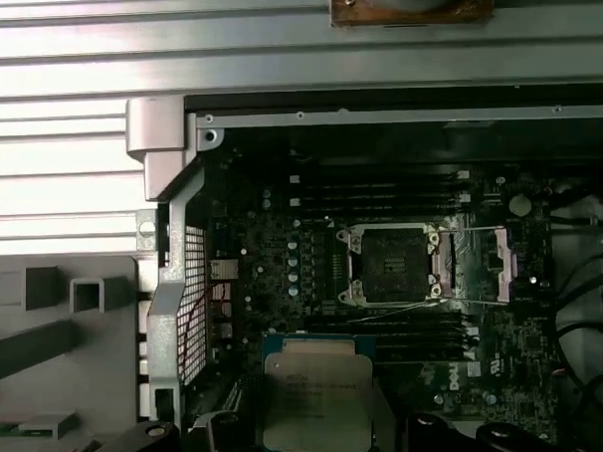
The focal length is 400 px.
Is the cpu at [316, 395] further back in the scene than the socket at [394, 265]? Answer: no
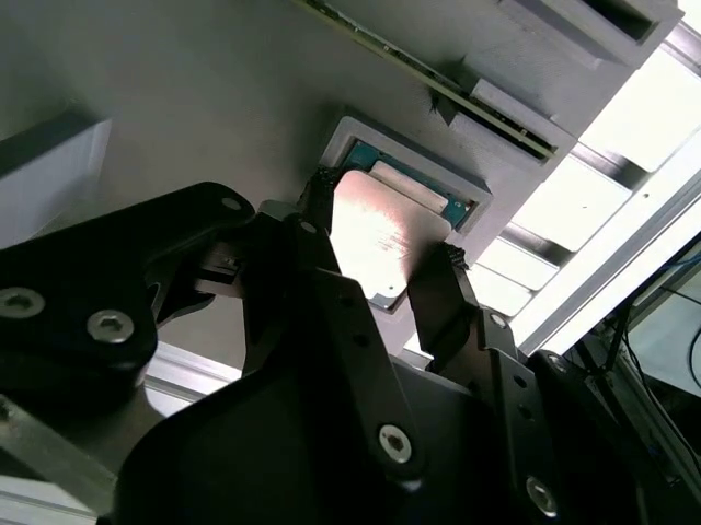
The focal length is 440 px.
Is point [203, 283] further back in the scene than the cpu at [385, 236]? Answer: no
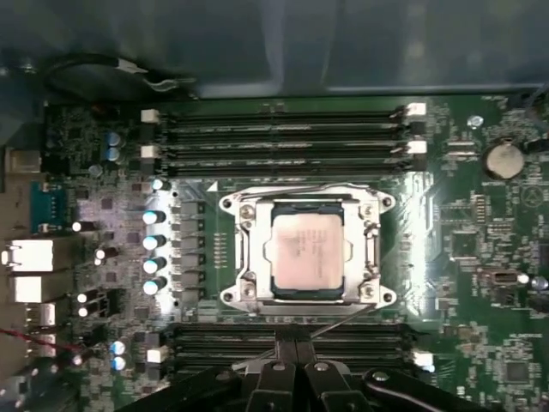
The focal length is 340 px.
Is point [216, 369] further back in the scene than the green motherboard at [480, 284]? Answer: no
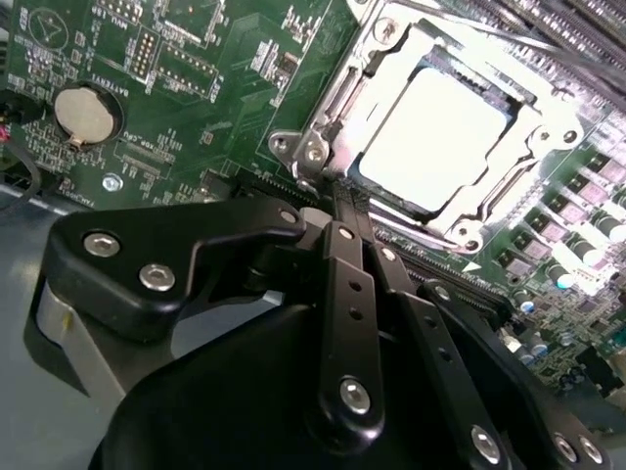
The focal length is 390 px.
Is point [439, 300] further back in the scene than point [334, 175]? Answer: no
